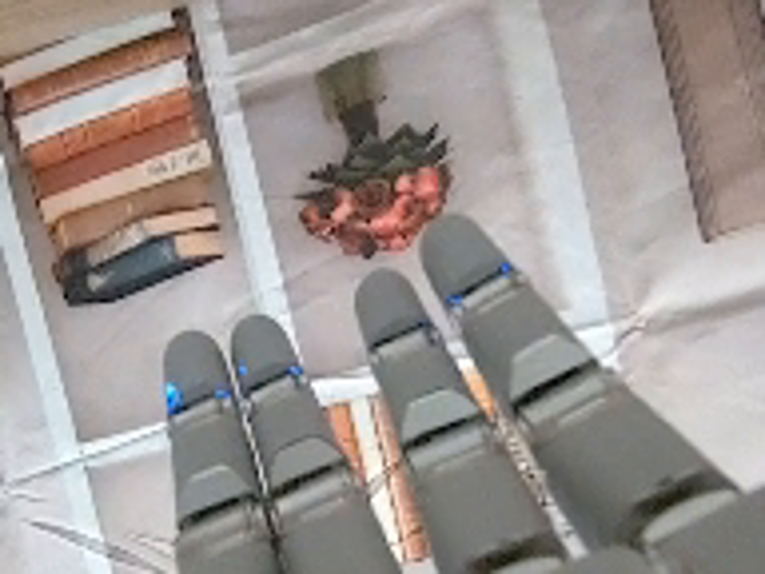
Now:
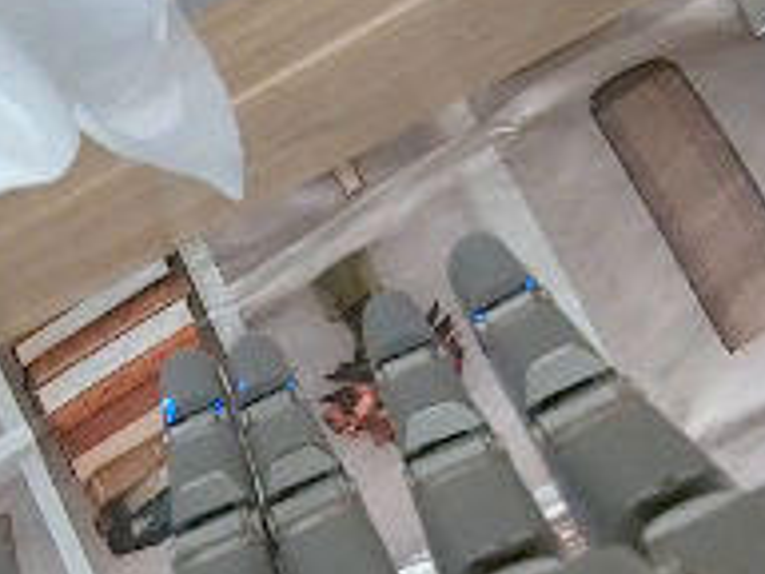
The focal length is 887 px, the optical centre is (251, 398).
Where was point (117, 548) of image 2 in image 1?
[73, 297]
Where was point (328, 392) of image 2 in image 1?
[310, 189]
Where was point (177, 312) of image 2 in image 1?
[173, 71]
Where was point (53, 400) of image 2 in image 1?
[31, 133]
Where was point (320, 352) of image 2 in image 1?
[311, 149]
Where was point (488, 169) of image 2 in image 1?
out of view
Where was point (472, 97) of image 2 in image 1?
out of view
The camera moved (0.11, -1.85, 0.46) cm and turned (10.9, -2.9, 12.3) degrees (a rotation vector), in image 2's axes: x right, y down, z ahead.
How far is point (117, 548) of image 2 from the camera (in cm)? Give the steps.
Match in image 1: (73, 297)
Lens distortion: small, but non-square pixels can throw off triangulation
Depth by eye ≈ 60.5 cm
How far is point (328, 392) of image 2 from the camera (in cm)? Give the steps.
Match in image 1: (310, 189)
Lens distortion: small, but non-square pixels can throw off triangulation
Depth by eye ≈ 56.0 cm
